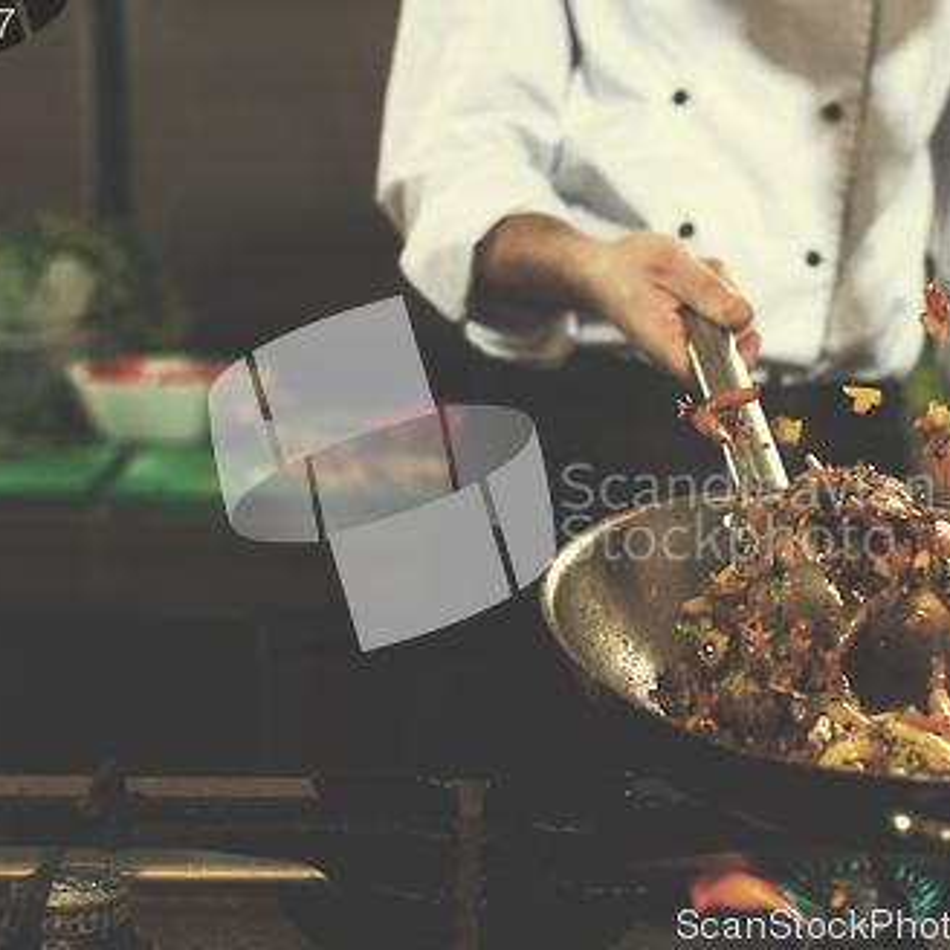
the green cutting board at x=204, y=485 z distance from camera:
1.40 meters.
